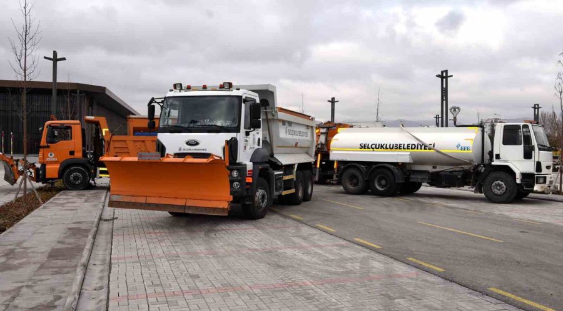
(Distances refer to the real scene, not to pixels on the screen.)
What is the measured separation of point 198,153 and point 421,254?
501 centimetres

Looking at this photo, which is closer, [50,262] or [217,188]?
[50,262]

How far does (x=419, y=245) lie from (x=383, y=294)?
128 inches

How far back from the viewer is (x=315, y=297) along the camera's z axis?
18.7ft

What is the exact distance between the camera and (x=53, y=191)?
18.1 metres

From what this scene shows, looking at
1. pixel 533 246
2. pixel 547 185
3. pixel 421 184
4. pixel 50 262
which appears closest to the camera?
pixel 50 262

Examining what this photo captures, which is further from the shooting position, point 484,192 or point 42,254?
point 484,192

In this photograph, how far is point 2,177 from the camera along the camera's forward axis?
88.1 feet

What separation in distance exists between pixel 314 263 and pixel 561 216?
365 inches

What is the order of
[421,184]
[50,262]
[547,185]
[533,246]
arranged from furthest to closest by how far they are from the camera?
[421,184] > [547,185] > [533,246] > [50,262]

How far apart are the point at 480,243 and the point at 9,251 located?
26.6 feet

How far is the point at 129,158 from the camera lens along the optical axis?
10086mm

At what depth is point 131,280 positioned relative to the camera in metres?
6.39

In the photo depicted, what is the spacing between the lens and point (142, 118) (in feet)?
69.7

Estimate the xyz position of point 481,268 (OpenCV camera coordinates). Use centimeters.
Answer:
(296, 167, 721)

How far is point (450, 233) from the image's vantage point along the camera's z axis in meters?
10.2

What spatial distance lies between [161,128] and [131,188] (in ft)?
4.96

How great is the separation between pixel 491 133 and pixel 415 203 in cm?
373

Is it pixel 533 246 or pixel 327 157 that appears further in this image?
pixel 327 157

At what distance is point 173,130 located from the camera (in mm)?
10719

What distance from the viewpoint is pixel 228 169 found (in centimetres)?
992

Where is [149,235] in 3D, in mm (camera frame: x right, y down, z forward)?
(-2615, 1576, 9609)

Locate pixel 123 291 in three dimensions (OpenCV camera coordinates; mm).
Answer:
(-1926, 1659, 5930)
